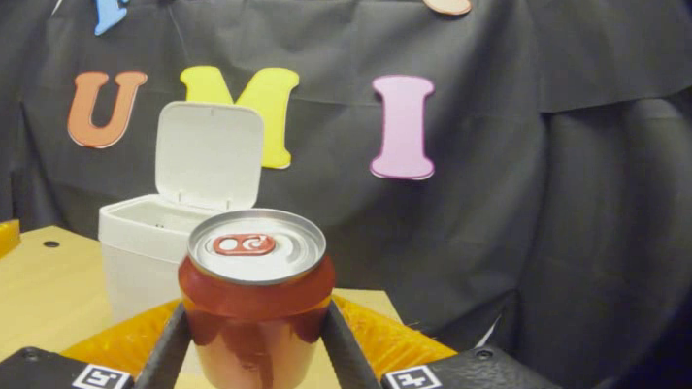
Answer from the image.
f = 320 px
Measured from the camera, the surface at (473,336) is 885 mm away.
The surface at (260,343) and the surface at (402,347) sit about 51 mm from each other.
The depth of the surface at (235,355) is 102 mm.
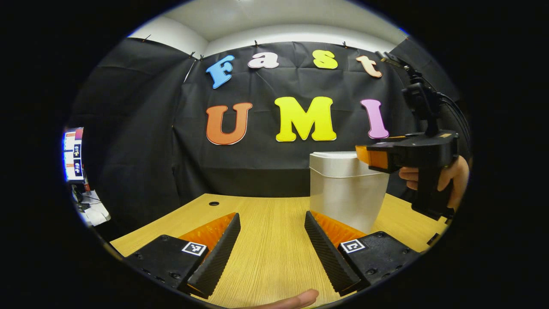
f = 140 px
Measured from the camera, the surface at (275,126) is 717 mm away.
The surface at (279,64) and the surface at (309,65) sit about 199 mm from each other.
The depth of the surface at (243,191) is 736 mm.
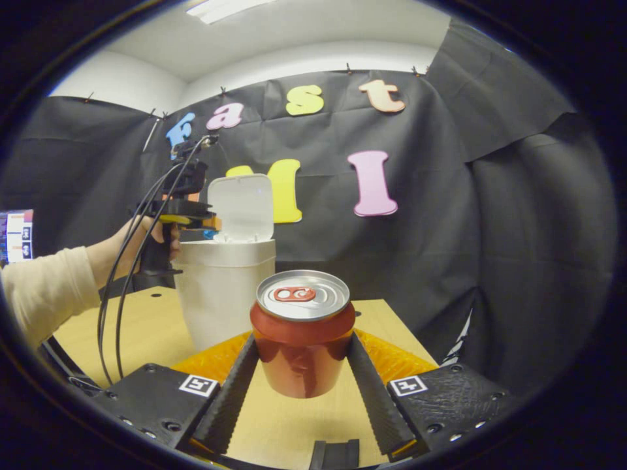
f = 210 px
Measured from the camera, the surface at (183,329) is 468 mm away.
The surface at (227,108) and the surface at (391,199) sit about 1083 mm from each other.
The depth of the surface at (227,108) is 941 mm.
